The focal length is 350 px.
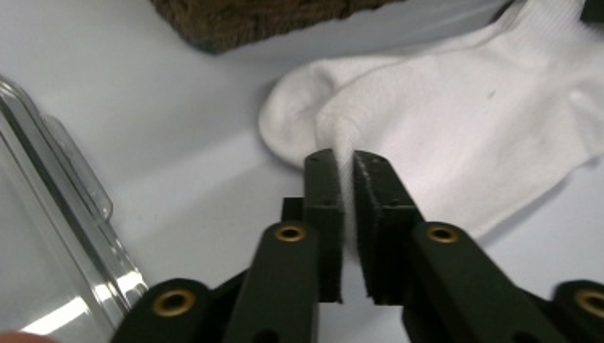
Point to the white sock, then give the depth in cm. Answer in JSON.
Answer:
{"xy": [465, 127], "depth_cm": 16.4}

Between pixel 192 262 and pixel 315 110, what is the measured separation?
0.221 feet

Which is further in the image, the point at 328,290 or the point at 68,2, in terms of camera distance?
the point at 68,2

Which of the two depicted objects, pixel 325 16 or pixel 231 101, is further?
pixel 325 16

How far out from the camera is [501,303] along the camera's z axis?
52 millimetres

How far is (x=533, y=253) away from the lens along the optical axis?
0.14 metres

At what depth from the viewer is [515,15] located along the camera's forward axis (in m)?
0.22

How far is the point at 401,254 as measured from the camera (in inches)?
3.08

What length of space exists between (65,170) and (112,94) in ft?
0.11

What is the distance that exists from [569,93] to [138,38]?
223 millimetres

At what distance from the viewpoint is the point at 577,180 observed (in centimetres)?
17.5

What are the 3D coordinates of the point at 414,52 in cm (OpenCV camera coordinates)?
(5.9, -6.2, 18.3)

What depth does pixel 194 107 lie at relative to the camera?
135 millimetres

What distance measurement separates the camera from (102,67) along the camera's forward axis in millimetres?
133

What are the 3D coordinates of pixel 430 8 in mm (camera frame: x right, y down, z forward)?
(82, -103, 222)

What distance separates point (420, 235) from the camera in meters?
0.07

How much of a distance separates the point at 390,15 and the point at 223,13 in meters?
0.11

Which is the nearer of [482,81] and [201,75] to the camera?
[201,75]
